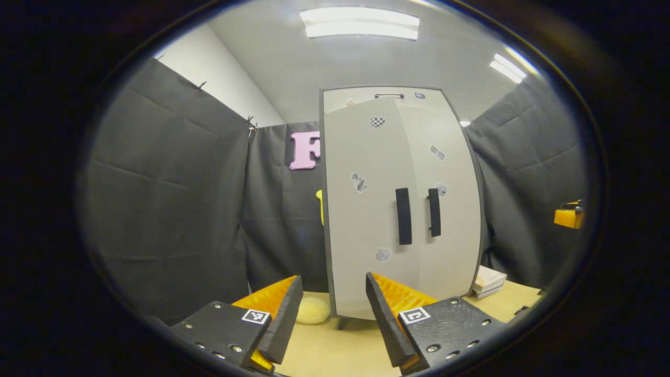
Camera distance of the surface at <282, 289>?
Looks like 10.9cm.

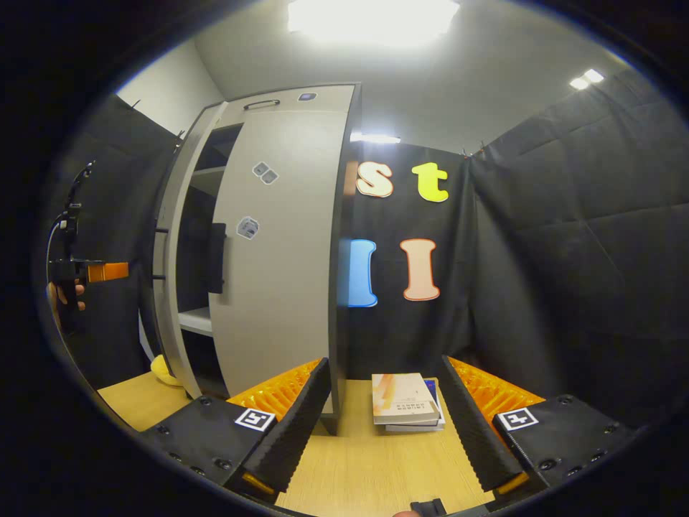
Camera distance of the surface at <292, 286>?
Looks like 44.7cm.

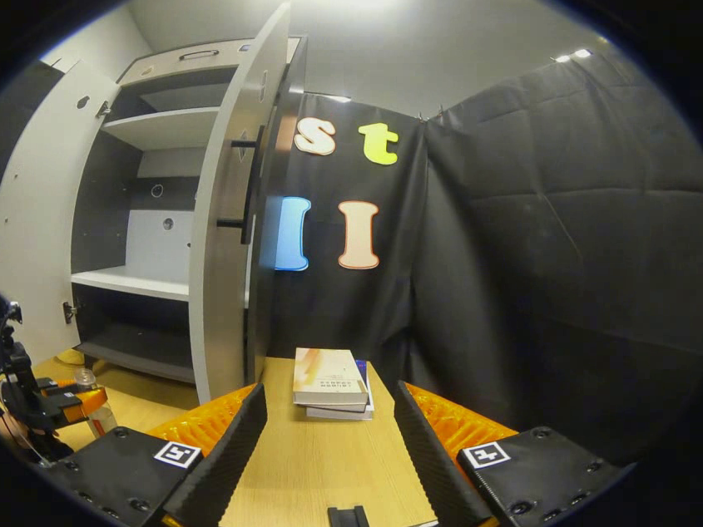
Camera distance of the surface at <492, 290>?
Looks like 76.1cm.

